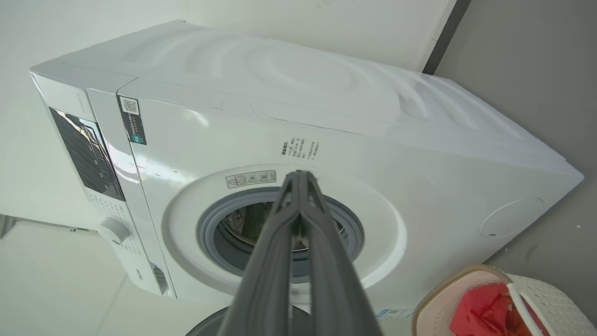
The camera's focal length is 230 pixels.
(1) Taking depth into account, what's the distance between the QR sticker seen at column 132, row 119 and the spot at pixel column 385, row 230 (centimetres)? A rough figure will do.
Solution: 46 centimetres
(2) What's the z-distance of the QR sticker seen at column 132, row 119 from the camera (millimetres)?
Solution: 288 millimetres
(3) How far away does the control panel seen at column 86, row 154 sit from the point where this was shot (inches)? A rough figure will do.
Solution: 13 inches
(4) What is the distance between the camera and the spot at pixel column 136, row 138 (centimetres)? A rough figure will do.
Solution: 31 centimetres
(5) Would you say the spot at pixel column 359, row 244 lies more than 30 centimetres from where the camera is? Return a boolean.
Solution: true
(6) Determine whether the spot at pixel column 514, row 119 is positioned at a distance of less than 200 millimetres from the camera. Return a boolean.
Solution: false
